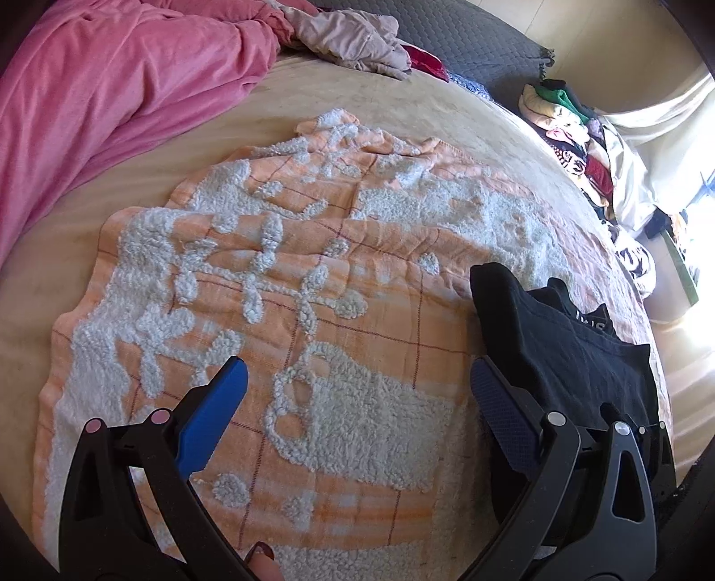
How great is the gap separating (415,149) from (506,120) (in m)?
1.019

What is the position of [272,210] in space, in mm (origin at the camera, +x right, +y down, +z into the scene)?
(-69, -61, 214)

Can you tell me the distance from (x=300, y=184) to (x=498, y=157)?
1.675 ft

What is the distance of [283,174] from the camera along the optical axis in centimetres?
22.9

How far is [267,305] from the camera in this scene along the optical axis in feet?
0.523

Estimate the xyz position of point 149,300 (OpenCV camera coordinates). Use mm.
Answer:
(-128, 10, 135)

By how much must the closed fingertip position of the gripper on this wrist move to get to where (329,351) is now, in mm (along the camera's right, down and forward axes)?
(-16, 5, 29)

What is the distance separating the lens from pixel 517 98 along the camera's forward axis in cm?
131.0

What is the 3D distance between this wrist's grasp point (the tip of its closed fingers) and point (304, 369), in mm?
37

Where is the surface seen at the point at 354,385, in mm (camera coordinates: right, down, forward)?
(-1, 58, 153)

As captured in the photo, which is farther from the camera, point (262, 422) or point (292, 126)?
point (292, 126)

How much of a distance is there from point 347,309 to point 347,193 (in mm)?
120

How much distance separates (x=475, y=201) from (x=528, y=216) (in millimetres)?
133

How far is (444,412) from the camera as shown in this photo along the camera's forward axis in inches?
6.24

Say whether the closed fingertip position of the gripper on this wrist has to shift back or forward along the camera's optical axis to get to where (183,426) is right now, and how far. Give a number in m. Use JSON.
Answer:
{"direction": "back", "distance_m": 0.071}

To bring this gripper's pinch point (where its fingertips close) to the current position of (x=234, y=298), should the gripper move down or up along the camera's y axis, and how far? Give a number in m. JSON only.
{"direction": "up", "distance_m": 0.026}

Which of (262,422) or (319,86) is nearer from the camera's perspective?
(262,422)

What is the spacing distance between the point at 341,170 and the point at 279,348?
0.611ft

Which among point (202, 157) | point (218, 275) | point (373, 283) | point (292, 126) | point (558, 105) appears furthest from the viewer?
point (558, 105)

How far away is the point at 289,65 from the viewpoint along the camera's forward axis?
0.541 m

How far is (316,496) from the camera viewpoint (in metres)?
0.113

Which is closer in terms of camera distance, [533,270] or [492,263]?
[492,263]

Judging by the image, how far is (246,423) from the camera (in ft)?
0.407

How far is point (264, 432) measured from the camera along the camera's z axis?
0.407 feet

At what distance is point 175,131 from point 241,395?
339 millimetres

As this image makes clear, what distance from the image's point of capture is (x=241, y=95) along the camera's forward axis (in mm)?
337

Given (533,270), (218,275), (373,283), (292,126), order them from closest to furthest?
(218,275) → (373,283) → (533,270) → (292,126)
